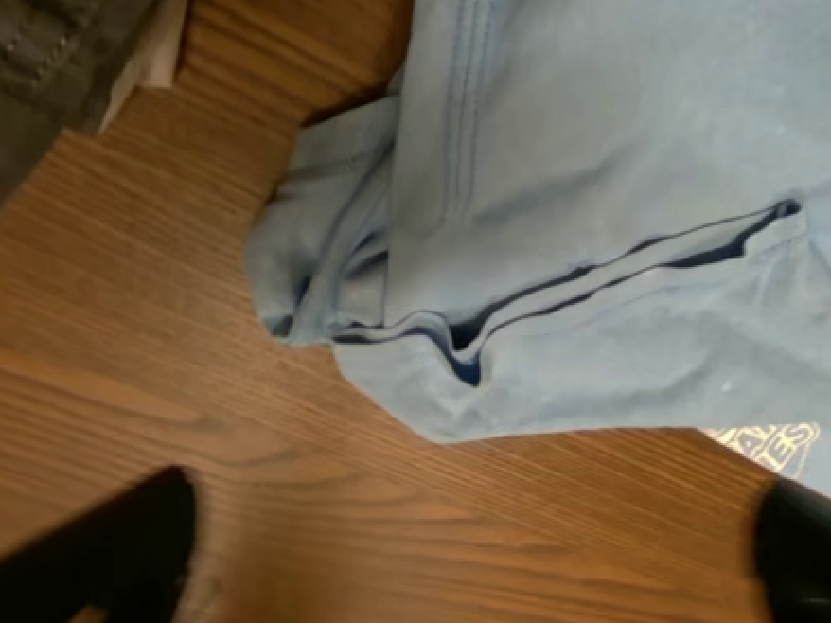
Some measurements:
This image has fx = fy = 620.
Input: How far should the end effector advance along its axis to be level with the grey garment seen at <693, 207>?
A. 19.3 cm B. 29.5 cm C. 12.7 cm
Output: C
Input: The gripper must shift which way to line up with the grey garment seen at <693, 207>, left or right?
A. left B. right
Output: B
